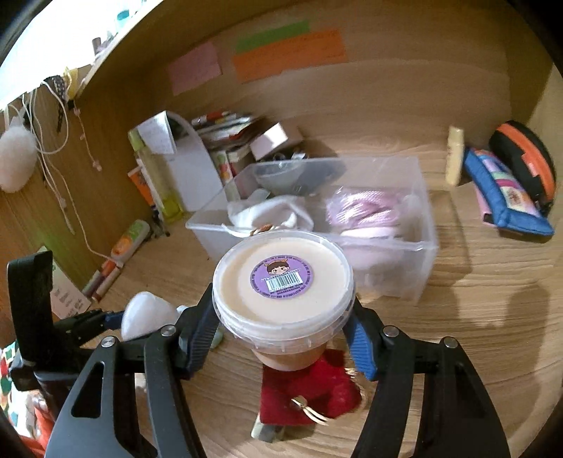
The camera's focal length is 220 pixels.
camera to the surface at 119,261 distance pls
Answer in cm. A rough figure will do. Estimated at 35 cm.
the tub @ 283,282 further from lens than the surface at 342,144 No
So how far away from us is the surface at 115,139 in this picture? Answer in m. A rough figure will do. It's roughly 0.35 m from the lens.
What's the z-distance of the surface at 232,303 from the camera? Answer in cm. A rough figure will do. I'd say 9 cm.
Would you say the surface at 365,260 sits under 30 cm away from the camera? Yes
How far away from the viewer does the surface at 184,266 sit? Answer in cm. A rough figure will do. Roughly 30 cm.
